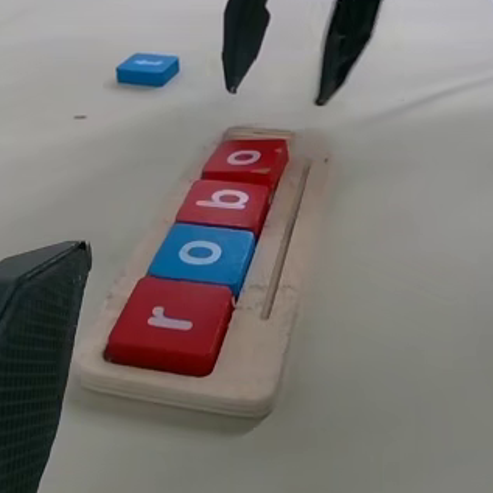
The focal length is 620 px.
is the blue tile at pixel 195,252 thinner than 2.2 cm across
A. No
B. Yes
A.
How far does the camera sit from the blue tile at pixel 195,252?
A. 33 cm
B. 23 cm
B.
